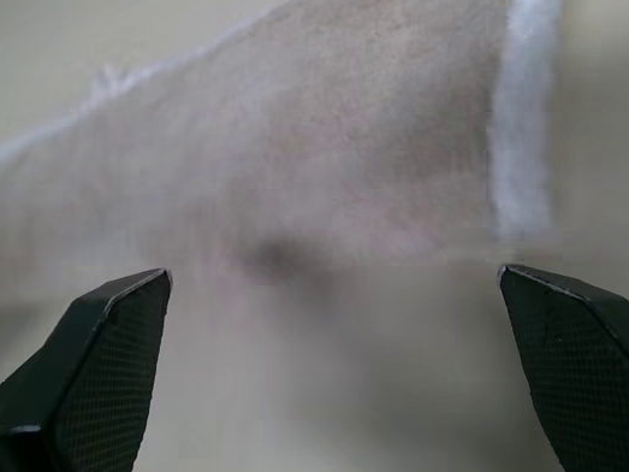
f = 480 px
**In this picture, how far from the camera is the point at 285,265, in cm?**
13.3 centimeters, roughly.

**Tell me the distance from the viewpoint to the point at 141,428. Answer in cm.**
I'd say 7.9 centimeters.

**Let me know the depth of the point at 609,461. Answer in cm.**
About 6.8 centimeters from the camera.

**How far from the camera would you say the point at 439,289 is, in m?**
0.108 meters from the camera.

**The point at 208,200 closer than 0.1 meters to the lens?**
No

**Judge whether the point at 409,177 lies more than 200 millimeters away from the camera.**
No

